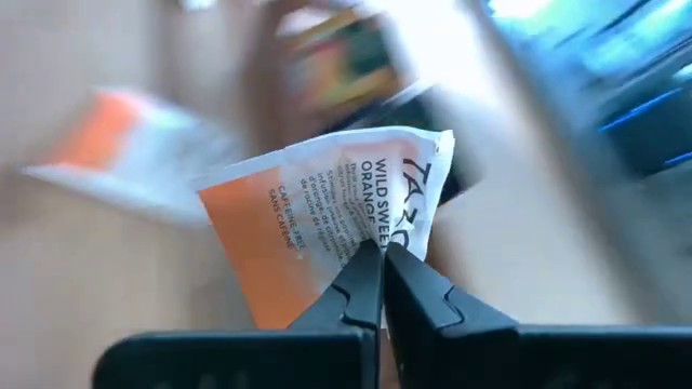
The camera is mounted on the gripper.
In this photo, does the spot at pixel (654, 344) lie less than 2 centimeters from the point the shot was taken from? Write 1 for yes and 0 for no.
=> 0
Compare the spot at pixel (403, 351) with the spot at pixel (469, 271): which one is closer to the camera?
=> The spot at pixel (403, 351) is in front.
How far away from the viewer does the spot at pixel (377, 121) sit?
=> I'd estimate 21.2 centimeters.
